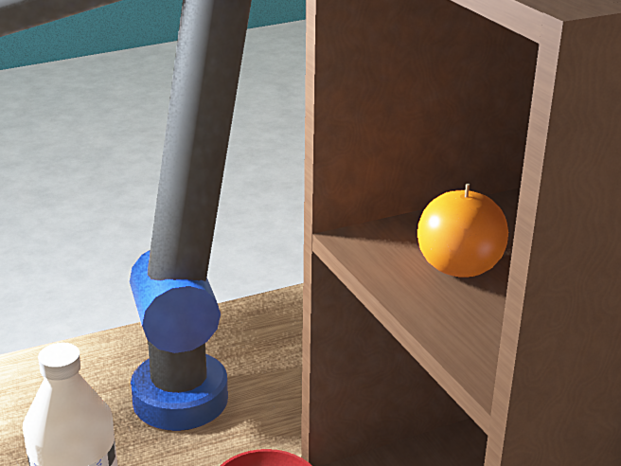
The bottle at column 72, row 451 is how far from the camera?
0.767 m.
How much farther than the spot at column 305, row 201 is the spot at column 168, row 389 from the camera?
0.191 m.
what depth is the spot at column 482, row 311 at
0.720 m.
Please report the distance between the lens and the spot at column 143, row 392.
1.005 m.
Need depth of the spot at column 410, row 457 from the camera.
0.954 m.
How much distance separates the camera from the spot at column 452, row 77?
0.807 m.
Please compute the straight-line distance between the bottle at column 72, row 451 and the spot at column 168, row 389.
0.241 m.
